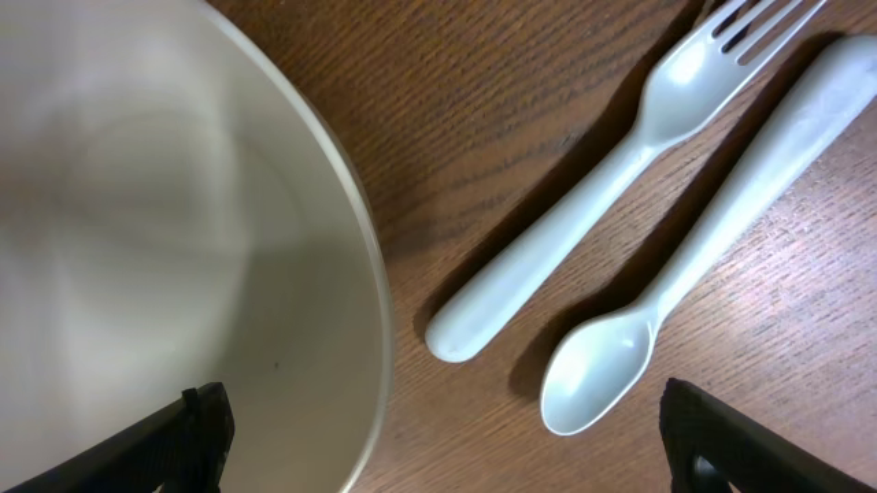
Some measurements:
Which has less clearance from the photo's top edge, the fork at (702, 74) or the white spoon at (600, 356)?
The fork
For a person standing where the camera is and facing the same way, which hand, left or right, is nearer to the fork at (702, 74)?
Right
